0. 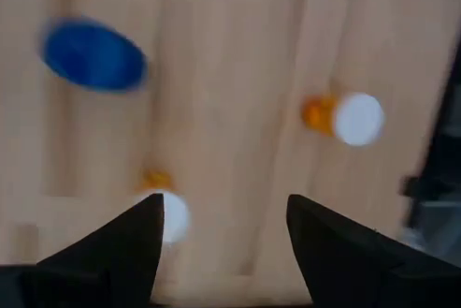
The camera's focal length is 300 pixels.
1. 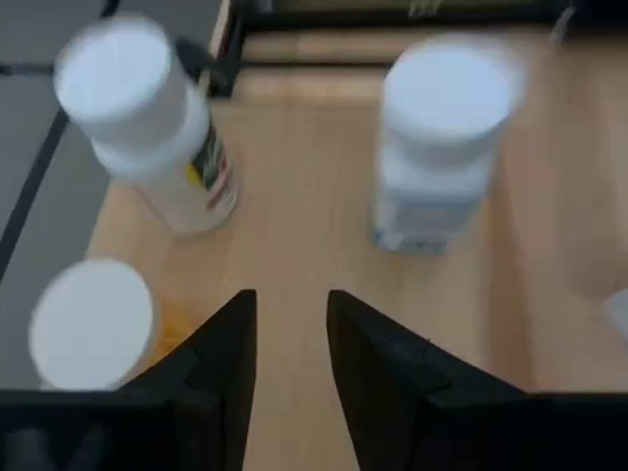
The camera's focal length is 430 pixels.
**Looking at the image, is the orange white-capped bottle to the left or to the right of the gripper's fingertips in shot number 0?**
right

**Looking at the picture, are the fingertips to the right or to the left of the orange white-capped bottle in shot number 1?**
right

